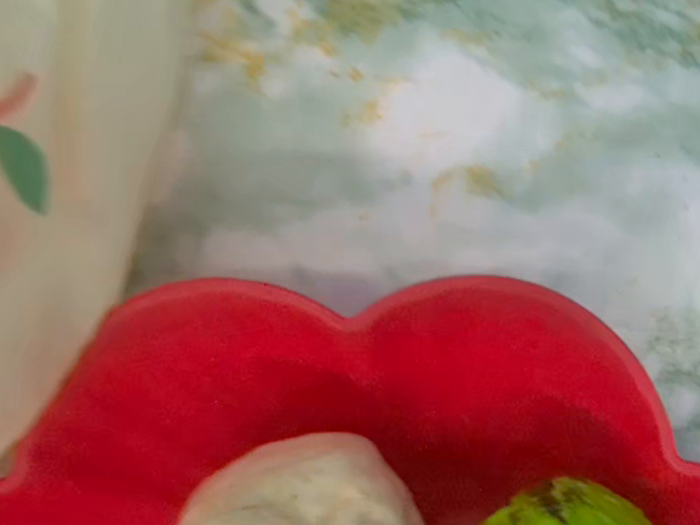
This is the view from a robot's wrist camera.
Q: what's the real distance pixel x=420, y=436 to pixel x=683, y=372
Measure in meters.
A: 0.083 meters
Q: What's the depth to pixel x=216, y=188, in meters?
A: 0.237 meters
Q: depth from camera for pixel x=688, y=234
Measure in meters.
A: 0.207 meters
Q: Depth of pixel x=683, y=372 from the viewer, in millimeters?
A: 206 millimeters
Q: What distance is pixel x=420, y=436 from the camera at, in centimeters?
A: 20.5 centimeters
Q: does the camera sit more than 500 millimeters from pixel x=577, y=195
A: No
